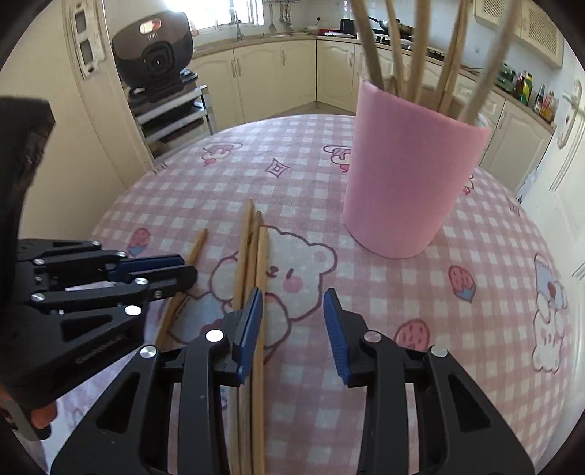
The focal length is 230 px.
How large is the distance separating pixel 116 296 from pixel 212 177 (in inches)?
6.51

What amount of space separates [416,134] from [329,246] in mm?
100

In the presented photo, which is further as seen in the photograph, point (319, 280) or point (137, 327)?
point (319, 280)

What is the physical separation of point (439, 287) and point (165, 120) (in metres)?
0.908

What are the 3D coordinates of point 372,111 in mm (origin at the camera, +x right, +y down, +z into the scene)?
(39, -61, 92)

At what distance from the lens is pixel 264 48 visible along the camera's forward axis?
1201 millimetres

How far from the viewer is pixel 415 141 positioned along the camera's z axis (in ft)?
0.275

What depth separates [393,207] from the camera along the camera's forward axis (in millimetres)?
121

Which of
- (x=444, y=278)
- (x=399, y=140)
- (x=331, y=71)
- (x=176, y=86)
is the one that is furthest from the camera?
(x=331, y=71)

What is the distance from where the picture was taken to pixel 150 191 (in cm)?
21.3

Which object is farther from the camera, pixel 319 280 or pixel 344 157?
pixel 344 157

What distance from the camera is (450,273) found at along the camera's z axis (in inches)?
5.52

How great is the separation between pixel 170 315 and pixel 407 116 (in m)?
0.177

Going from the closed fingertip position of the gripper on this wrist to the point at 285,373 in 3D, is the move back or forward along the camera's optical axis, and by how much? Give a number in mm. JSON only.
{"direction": "back", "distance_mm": 19}

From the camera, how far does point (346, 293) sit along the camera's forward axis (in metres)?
0.139

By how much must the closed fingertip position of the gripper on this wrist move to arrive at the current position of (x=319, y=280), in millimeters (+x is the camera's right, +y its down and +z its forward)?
(17, -8, 16)

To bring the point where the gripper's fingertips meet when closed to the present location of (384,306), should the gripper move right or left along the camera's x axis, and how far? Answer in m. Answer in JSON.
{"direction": "right", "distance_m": 0.058}

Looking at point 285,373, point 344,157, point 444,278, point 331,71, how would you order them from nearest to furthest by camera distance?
point 285,373, point 444,278, point 344,157, point 331,71

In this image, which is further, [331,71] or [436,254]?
[331,71]

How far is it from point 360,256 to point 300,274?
0.148 ft

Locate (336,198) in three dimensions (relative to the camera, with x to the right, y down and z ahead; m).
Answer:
(0.039, -0.034, 0.191)

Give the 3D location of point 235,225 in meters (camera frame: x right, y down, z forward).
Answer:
(-0.045, -0.010, 0.177)

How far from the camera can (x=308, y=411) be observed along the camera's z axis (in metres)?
0.096

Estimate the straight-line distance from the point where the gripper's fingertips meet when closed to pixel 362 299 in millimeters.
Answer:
44

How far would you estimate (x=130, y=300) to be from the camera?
87 millimetres

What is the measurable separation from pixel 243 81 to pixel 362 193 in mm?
1634

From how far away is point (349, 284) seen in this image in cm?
14.3
